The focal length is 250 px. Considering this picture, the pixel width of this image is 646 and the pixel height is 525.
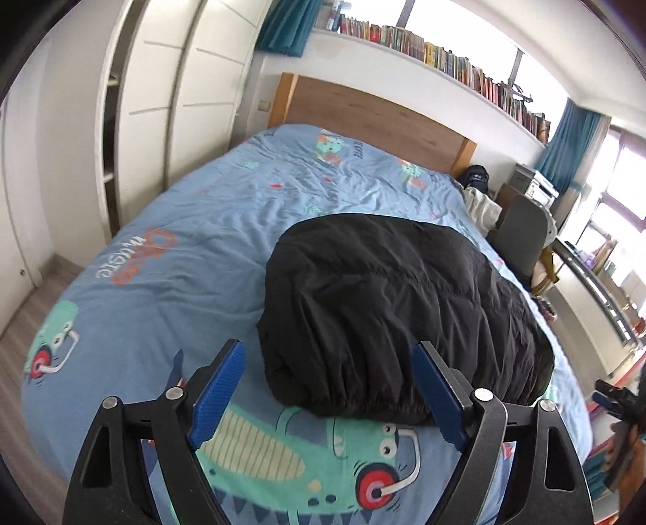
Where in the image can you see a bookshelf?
(444, 53)

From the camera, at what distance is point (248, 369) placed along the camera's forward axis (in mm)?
320

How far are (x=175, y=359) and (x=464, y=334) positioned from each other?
15.85 inches

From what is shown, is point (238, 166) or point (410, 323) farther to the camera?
point (238, 166)

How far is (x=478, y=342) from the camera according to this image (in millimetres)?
292

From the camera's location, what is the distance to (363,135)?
1.618 m

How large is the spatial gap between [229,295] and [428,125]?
1.870 meters

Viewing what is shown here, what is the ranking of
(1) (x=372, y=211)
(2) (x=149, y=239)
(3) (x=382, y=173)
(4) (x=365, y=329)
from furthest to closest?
(3) (x=382, y=173)
(1) (x=372, y=211)
(2) (x=149, y=239)
(4) (x=365, y=329)

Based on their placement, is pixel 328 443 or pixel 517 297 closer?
pixel 328 443

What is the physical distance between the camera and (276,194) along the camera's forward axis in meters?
0.762

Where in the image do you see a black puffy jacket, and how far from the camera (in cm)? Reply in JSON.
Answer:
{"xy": [396, 311], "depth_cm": 28.4}

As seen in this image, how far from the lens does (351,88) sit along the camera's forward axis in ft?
4.671

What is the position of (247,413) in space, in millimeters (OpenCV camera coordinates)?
(-104, 177, 273)

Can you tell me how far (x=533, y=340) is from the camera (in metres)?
0.341

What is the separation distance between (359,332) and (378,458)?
18.9 cm

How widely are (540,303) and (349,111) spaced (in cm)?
210.5

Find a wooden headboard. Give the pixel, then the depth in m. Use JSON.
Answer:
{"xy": [372, 109], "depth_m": 1.506}

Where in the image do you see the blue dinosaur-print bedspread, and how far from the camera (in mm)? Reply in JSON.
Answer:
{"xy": [162, 250], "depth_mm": 437}

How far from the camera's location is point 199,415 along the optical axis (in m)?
0.061

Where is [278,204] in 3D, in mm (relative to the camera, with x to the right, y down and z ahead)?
(-144, -206, 695)

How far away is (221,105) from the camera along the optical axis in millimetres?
1189
